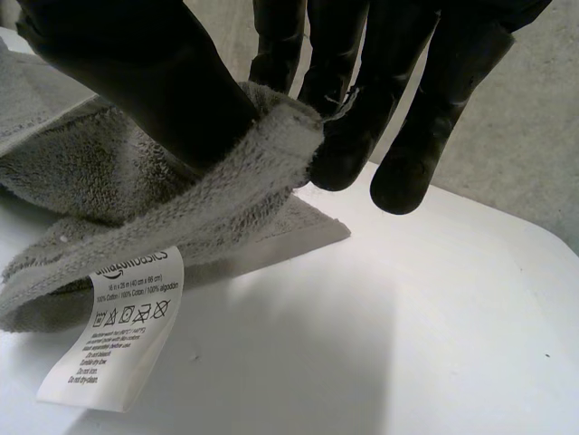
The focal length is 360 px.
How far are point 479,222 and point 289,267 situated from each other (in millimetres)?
379

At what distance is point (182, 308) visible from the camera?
18.6 cm

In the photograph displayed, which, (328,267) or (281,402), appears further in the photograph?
(328,267)

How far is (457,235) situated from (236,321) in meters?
0.326

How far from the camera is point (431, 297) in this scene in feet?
0.880

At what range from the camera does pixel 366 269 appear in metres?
0.275

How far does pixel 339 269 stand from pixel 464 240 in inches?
8.77

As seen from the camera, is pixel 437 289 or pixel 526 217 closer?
pixel 437 289

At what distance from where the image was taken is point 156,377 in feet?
0.487

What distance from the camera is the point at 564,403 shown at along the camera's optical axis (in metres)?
0.207

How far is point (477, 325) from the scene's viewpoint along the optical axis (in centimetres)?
25.3

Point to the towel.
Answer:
(109,198)

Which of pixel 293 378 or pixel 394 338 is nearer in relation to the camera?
pixel 293 378

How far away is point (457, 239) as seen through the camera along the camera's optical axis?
402 mm

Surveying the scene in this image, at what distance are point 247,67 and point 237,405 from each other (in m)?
0.641

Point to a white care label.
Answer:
(118,326)

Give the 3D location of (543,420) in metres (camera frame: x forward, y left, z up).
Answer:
(0.191, -0.138, -0.111)

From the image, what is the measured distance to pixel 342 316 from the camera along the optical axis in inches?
8.59

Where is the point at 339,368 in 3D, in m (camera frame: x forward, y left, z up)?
(0.181, -0.027, -0.078)
